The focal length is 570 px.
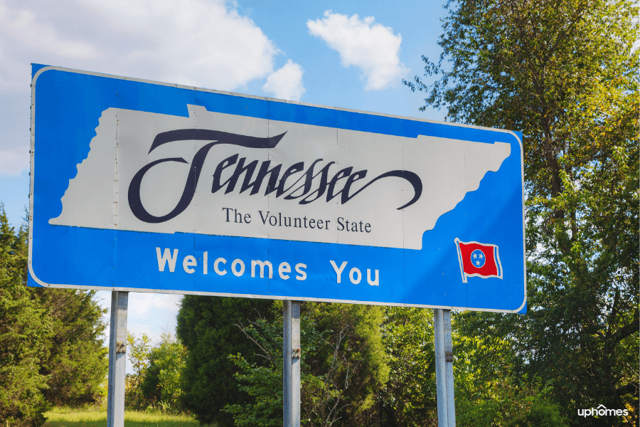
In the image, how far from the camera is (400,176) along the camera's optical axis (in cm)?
929

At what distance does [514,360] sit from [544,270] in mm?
2704

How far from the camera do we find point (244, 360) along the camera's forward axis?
56.5 ft

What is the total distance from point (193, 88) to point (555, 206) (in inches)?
512

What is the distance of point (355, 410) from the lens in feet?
63.9

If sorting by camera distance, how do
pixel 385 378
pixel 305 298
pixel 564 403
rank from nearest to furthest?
1. pixel 305 298
2. pixel 564 403
3. pixel 385 378

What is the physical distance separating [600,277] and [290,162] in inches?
420

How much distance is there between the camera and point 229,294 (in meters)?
7.82

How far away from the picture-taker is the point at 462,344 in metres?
18.7

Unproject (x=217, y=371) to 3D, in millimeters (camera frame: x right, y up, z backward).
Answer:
(-3661, -5637, -20438)

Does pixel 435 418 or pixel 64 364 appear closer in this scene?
pixel 435 418

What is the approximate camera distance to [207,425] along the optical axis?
20.7 m

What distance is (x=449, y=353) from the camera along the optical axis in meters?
9.27

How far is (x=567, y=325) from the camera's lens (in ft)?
50.9

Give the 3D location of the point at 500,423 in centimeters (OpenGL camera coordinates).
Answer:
(432, -501, -1369)

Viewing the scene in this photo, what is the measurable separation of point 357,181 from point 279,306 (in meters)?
11.4

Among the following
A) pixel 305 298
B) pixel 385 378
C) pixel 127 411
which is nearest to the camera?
pixel 305 298

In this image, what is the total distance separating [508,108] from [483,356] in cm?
952

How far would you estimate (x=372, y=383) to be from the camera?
19828mm

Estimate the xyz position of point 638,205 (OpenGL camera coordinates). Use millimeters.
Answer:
(8678, 223, -15609)

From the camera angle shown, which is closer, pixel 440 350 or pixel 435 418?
pixel 440 350

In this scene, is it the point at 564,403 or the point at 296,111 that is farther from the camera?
the point at 564,403

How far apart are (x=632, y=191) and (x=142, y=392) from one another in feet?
92.1
